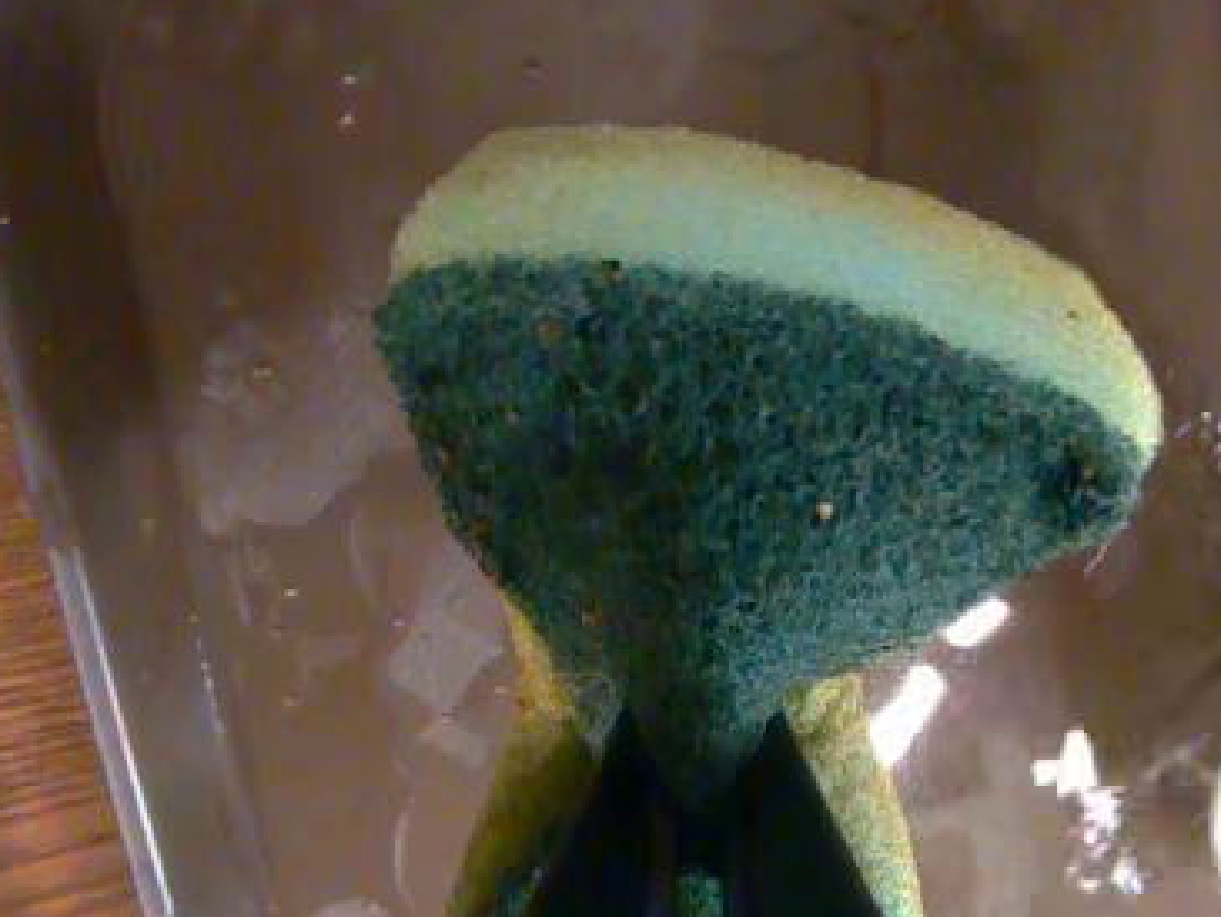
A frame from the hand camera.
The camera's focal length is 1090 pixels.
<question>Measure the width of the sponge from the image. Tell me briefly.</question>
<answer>The estimated width of the sponge is 46 mm.</answer>
